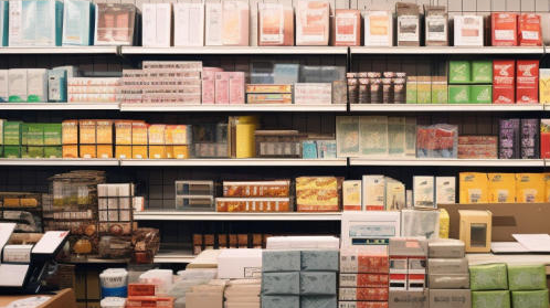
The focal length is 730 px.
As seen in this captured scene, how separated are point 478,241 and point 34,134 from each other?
12.4ft

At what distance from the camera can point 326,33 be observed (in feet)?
19.0

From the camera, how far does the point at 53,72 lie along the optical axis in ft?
20.1

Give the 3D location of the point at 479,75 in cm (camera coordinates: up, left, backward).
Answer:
(62, -161, -567)

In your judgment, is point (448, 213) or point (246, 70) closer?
point (448, 213)

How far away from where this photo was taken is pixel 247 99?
5.83 m

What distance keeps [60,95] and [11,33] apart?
2.02ft

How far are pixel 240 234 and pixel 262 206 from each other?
1.36 ft

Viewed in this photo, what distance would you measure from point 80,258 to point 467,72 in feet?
11.0

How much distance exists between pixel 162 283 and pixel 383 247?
3.51 feet

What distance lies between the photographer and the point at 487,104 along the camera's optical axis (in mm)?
5627

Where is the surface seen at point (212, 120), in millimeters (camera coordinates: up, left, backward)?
(280, 527, -6434)

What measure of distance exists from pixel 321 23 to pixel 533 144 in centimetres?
191

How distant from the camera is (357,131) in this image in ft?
19.0

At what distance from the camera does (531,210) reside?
4.19m

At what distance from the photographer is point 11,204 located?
19.9 feet

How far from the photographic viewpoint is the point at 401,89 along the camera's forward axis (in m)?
5.70

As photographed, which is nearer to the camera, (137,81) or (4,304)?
(4,304)

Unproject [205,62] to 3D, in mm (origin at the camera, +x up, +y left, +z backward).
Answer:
(771, 574, -6390)

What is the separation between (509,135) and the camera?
5.65 meters

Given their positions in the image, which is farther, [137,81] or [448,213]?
[137,81]
